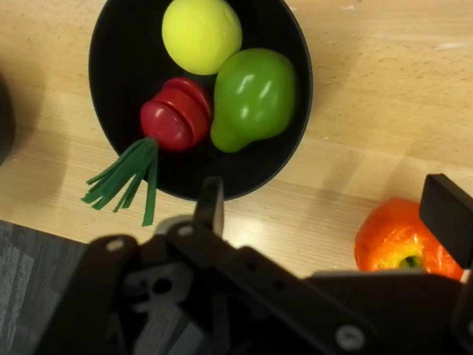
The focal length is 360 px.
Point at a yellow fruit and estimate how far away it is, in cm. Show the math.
Location: (202, 31)
Opposite edges: (162, 37), (242, 37)
Span in pixels = 242 - 162 = 80 px
Actual span: about 5.8 cm
Distance from the camera = focal length * actual span / span in pixels = 360 * 5.8 / 80 = 26.1 cm
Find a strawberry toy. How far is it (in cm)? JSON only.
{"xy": [175, 115], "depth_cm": 28.4}
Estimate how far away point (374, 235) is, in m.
0.263
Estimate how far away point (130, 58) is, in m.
0.301
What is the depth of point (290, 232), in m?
0.344
